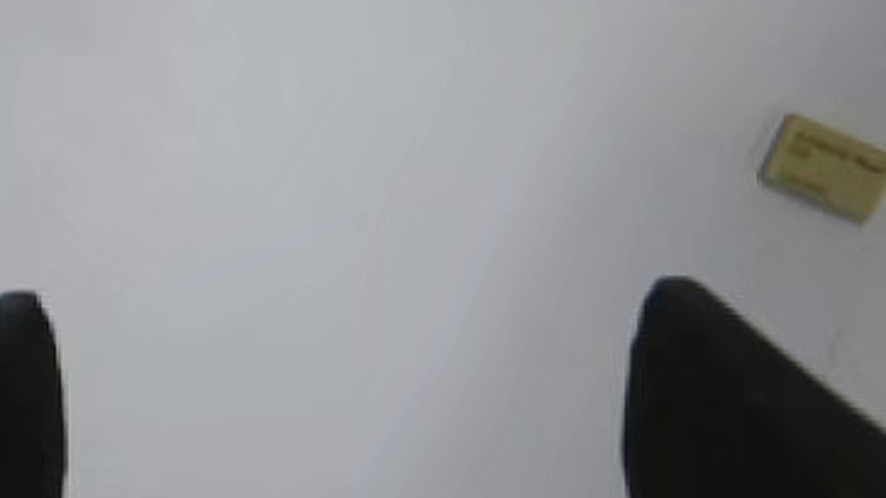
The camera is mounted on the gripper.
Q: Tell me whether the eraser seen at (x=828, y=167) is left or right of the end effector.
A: Right
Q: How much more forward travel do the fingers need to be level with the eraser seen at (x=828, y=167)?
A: Roughly 8.2 in
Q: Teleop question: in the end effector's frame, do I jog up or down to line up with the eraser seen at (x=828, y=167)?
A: Down
